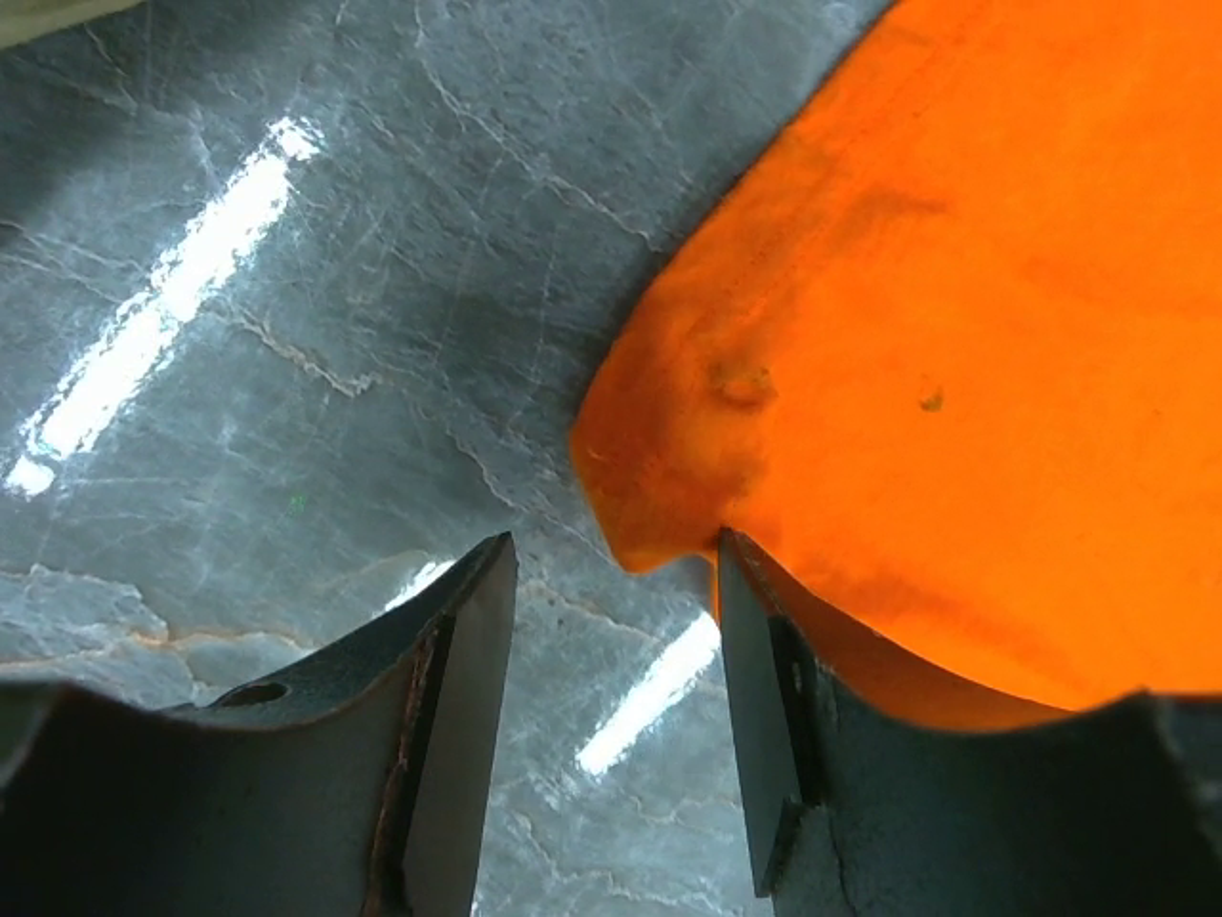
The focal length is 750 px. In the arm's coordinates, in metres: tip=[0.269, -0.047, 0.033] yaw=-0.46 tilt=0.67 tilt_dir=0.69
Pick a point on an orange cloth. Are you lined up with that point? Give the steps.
Orange cloth: pixel (927, 362)
Going straight down, the gripper lands at: (599, 536)
Error right in the picture ≈ 0.082 m
Error up in the picture ≈ 0.033 m
Picture right, in the arm's axes = (cos(yaw), sin(yaw)) = (cos(-0.46), sin(-0.46)) = (0.896, -0.444)
Picture up, in the arm's axes = (-sin(yaw), cos(yaw)) = (0.444, 0.896)
Move = error right × picture right + error up × picture up = 0.082 × (0.896, -0.444) + 0.033 × (0.444, 0.896) = (0.088, -0.007) m
New position = tip + move = (0.269, -0.047) + (0.088, -0.007) = (0.357, -0.054) m
Length of the move = √(0.088² + (-0.007)²) = 0.088 m
Lined up (within 0.02 m)? 0.088 ≥ 0.02, so no
